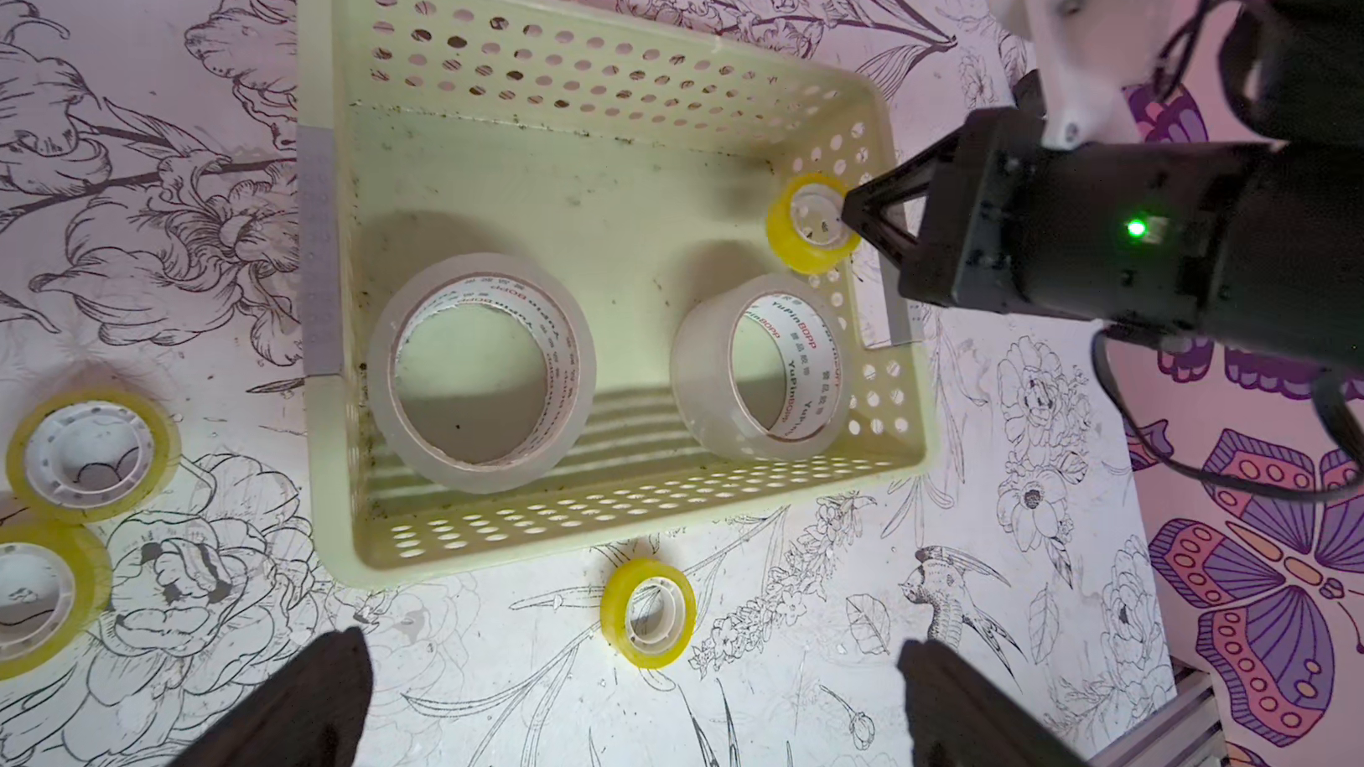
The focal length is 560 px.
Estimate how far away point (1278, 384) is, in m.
0.480
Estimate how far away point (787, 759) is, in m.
0.333
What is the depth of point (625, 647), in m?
0.282
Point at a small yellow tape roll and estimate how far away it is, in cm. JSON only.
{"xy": [652, 593], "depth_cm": 31.3}
